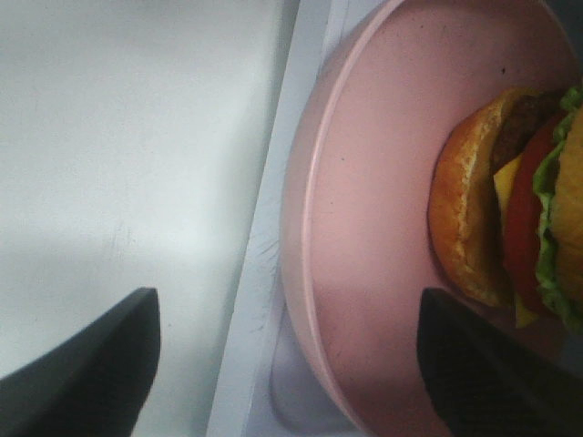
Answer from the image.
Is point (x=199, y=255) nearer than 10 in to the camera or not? Yes.
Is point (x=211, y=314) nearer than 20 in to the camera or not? Yes.
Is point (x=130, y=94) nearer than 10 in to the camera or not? Yes.
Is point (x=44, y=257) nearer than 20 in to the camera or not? Yes.
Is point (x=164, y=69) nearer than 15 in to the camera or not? Yes.
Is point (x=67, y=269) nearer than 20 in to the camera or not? Yes.
